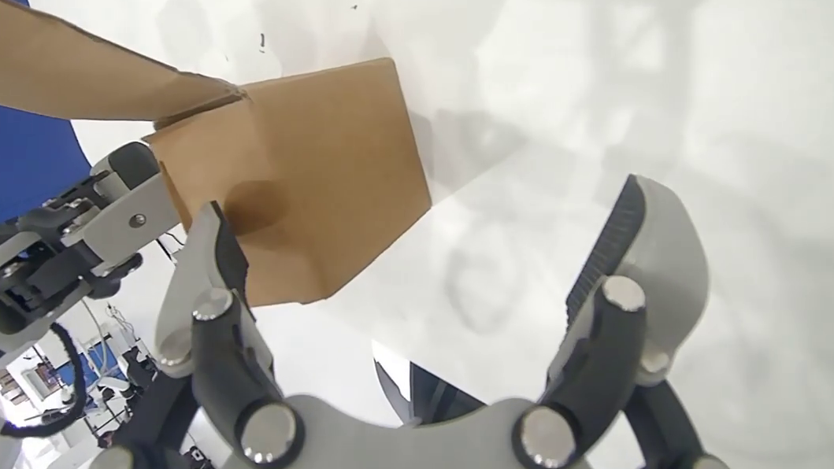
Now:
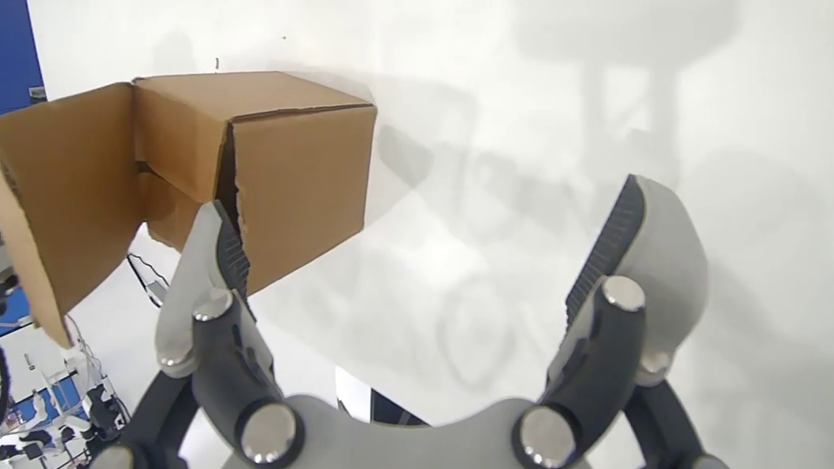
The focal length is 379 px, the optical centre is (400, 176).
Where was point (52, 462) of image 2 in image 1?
[95, 420]
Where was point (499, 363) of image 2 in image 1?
hidden
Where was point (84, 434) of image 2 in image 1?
[124, 393]
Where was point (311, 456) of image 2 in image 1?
on the gripper
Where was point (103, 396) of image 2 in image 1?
[138, 357]
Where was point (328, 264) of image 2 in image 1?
[407, 266]
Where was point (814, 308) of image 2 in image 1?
out of view
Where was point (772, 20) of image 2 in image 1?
out of view
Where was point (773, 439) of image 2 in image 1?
out of view
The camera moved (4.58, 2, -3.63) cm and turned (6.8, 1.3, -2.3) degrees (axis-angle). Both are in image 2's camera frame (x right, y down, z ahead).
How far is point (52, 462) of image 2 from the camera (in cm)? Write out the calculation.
In image 1: (95, 420)
Lens distortion: too large to triangulate
Estimated depth ≈ 364.6 cm
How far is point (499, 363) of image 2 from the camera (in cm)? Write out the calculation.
In image 1: hidden, so can't triangulate
Estimated depth ≈ 19.7 cm
